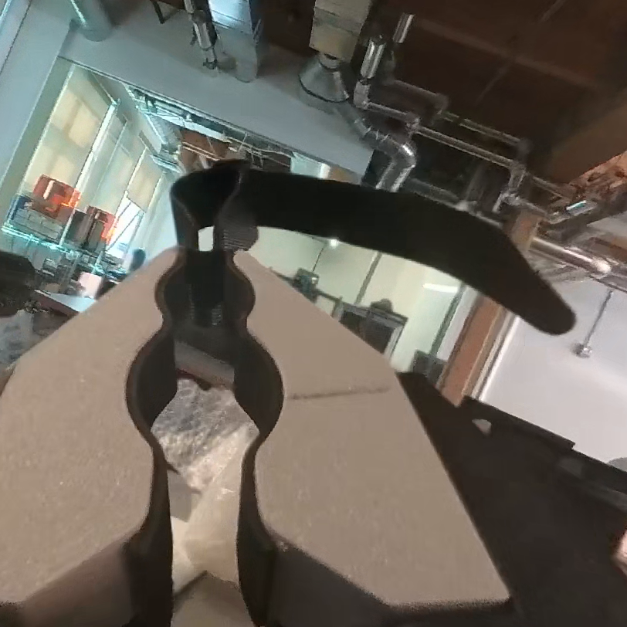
Operator: I'd like the distance from the camera to point (x=603, y=560).
Robot: 0.075 m.
Operator: How far from the camera would you say point (x=417, y=576) is?
Robot: 0.069 m.
Operator: Distance of point (x=479, y=66) from the lens?
Robot: 4.651 m.
Operator: Given point (x=170, y=386) and point (x=507, y=133), return the one closer to the camera.
Robot: Point (x=170, y=386).
Operator: Tell me how far into the scene point (x=65, y=507) sits, measured from the camera.
Robot: 0.070 m.
Operator: At what distance from the camera does point (x=283, y=423) appear?
Robot: 0.087 m.
Operator: Work out how far point (x=283, y=423) is from point (x=603, y=560).
Robot: 0.039 m.
